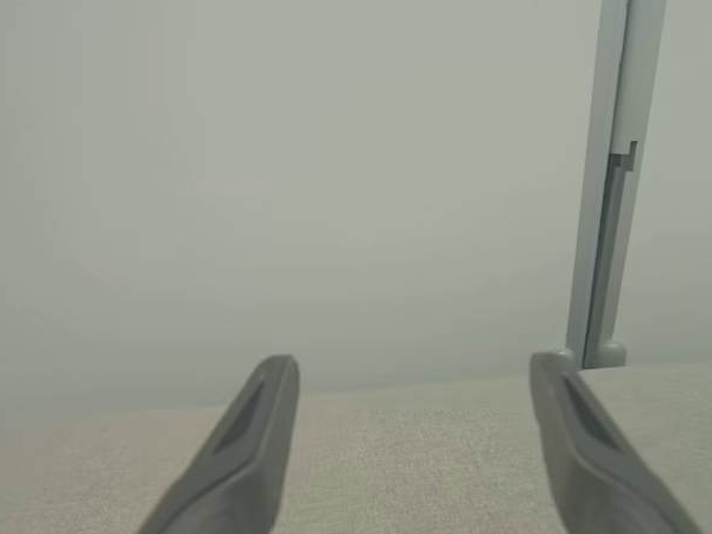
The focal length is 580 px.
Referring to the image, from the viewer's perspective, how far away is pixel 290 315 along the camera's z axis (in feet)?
2.287

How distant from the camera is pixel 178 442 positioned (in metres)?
0.389

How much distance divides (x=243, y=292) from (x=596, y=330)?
45.5 centimetres

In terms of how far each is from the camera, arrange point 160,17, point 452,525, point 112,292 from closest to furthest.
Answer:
1. point 452,525
2. point 160,17
3. point 112,292

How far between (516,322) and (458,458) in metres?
0.417

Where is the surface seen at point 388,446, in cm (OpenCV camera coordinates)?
(2.0, 11.4, 35.5)

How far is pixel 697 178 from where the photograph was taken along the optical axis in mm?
684

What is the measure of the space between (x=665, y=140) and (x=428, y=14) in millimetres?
316

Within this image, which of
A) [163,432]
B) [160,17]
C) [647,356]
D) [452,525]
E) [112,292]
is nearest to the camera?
[452,525]

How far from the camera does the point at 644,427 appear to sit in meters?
0.349

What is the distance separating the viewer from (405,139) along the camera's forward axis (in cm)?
65.3

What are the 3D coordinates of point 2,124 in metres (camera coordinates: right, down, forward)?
(-0.346, -0.139, 0.621)

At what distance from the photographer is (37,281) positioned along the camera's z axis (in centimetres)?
66.5

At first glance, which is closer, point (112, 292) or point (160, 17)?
point (160, 17)

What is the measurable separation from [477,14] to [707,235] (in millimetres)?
401

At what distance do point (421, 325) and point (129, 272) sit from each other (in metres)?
0.339

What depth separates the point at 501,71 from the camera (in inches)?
25.19

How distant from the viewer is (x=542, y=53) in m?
0.637

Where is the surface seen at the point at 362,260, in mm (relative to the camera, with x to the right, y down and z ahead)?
(9, -6, 685)

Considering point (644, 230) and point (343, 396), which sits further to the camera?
point (644, 230)

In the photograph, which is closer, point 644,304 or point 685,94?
point 685,94

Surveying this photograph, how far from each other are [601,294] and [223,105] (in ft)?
1.654

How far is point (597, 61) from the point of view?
0.642 m
